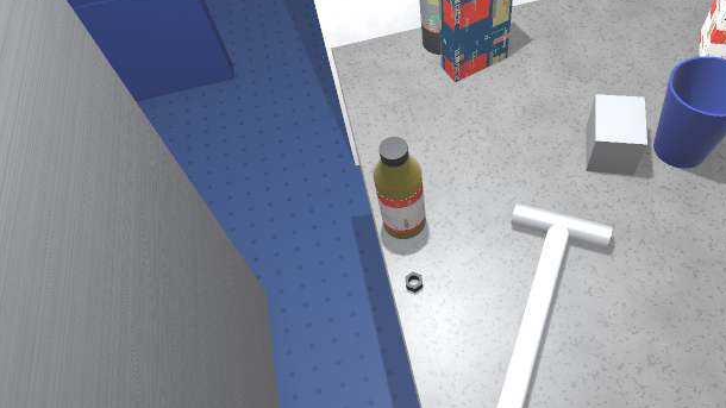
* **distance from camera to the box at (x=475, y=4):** 28.3 in
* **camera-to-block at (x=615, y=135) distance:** 25.4 in
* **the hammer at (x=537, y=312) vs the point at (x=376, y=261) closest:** the hammer at (x=537, y=312)
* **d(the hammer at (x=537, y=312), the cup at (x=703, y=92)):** 13.6 in
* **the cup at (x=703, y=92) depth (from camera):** 25.9 in
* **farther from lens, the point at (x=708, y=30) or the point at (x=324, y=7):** the point at (x=324, y=7)
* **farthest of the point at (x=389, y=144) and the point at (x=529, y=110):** the point at (x=529, y=110)
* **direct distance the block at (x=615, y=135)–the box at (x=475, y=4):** 9.5 in
